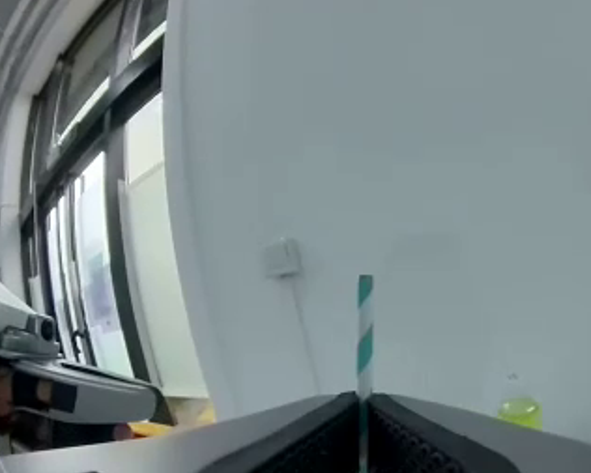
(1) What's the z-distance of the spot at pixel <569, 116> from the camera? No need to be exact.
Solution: 38 centimeters
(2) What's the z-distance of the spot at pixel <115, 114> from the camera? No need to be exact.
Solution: 170 centimeters
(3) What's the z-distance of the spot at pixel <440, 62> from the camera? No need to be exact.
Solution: 52 centimeters
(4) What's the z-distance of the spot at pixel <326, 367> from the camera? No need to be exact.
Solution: 63 centimeters
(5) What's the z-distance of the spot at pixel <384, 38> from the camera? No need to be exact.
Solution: 59 centimeters
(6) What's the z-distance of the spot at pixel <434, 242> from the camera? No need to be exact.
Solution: 52 centimeters
